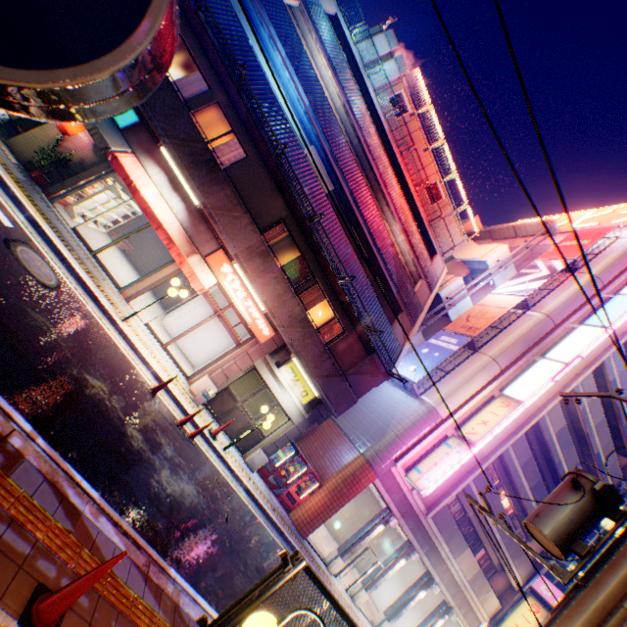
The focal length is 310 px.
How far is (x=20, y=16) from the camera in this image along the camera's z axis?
547 millimetres

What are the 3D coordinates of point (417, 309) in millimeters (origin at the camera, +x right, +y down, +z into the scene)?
(5835, -247, 17531)

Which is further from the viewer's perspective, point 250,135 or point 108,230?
point 108,230

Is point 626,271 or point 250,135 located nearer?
point 250,135

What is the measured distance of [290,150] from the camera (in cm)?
1206

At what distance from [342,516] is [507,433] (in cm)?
1406

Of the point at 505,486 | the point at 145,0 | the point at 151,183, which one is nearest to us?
the point at 145,0

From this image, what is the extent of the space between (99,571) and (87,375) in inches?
184

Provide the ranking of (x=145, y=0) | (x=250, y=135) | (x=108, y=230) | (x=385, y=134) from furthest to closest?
(x=385, y=134) > (x=108, y=230) > (x=250, y=135) > (x=145, y=0)

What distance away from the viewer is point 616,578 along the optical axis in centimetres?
269

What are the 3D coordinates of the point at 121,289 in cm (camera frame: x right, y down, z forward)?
(-716, -90, 1173)

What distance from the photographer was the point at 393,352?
14773mm

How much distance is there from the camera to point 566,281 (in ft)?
65.6

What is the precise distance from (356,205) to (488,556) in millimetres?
24589

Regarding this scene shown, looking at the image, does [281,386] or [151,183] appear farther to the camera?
[281,386]

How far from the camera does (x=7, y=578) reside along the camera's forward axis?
294 cm

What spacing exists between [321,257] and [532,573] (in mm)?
25057

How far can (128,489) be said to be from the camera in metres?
5.69

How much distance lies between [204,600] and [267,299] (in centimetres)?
846

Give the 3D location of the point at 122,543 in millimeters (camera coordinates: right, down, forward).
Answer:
(-2726, 3286, 4484)

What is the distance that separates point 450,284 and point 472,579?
716 inches

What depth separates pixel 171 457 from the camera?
8.02m

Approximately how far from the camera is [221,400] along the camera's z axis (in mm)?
12961
